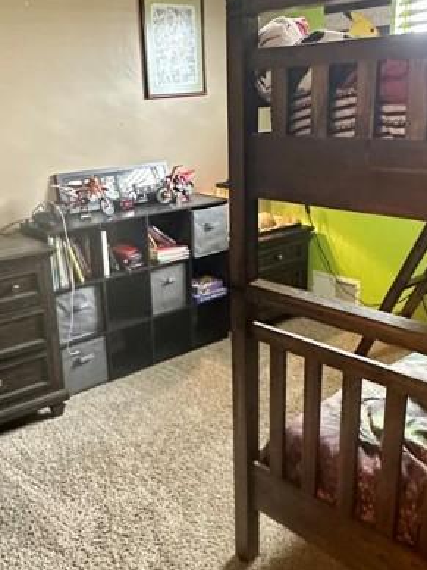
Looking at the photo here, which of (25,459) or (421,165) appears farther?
(25,459)

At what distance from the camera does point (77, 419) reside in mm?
2809

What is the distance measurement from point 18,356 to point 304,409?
161 centimetres

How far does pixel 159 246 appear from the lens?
3.16 m

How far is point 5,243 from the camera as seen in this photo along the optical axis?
277 centimetres

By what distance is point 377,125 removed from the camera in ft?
3.54

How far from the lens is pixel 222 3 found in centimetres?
336

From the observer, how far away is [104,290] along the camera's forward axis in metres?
2.99

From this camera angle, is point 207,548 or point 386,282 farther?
point 386,282

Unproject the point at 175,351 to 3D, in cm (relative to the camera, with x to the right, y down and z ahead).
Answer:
(-20, 38, 333)

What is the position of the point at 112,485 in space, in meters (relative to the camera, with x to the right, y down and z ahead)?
(-0.38, 0.78, 2.34)

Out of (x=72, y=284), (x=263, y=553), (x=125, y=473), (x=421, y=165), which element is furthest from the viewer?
(x=72, y=284)

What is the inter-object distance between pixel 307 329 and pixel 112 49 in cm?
208

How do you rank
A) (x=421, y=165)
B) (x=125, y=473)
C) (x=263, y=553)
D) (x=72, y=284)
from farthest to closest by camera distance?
(x=72, y=284) > (x=125, y=473) > (x=263, y=553) > (x=421, y=165)

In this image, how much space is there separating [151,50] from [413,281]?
2050 mm

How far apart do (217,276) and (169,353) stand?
562 mm

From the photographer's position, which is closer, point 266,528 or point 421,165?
point 421,165

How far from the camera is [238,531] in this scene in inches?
75.2

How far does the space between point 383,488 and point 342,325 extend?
0.44 m

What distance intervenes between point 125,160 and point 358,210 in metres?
2.41

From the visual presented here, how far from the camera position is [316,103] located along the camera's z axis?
3.82 feet

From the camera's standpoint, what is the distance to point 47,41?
9.43ft

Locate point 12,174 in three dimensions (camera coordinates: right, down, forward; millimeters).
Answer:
(-1030, -595, 2965)
